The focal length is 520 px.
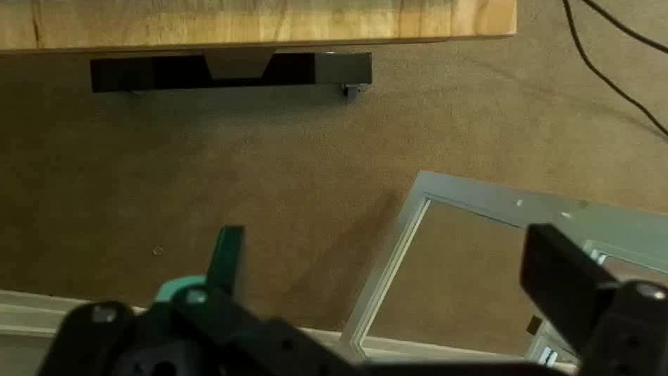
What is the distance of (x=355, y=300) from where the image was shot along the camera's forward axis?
139.1 cm

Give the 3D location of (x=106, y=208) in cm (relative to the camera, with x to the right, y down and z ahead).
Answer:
(-55.2, 5.0, 121.3)

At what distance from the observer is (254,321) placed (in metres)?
0.101

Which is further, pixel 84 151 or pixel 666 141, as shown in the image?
pixel 666 141

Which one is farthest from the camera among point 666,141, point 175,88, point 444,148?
point 666,141

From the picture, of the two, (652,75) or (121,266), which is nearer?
(121,266)

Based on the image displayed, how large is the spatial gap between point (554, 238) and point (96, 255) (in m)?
1.256

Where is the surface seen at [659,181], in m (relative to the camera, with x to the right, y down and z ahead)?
(0.878, -0.019, 1.487)

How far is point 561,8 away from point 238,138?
35.33 inches

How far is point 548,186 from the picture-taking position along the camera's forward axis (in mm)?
1433

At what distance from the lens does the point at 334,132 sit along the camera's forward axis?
1.301m

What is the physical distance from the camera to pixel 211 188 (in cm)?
125.7

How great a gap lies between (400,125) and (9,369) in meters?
0.998

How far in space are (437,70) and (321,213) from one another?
46.8cm

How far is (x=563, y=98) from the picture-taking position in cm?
140.3

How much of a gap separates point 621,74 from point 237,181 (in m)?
1.048

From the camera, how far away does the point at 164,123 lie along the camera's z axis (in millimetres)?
1216

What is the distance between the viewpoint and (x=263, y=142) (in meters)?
1.268

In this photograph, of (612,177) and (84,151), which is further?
(612,177)

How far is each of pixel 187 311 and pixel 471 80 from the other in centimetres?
133.3

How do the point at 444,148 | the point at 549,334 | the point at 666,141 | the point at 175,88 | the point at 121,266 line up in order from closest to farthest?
the point at 549,334
the point at 175,88
the point at 121,266
the point at 444,148
the point at 666,141

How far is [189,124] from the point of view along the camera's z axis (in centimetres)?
122.8

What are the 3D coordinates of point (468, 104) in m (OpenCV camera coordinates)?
(0.342, -0.216, 1.357)
